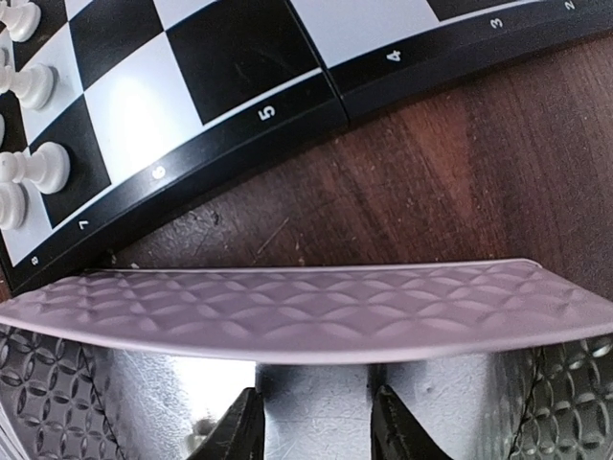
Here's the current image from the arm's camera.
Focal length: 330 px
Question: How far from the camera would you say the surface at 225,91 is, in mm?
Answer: 72

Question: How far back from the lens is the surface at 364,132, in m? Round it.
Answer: 0.09

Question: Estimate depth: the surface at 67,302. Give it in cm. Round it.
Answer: 6

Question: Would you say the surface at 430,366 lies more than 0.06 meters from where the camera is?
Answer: Yes.

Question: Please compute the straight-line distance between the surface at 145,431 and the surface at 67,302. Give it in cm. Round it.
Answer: 8

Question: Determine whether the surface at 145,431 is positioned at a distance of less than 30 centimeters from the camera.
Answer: Yes.

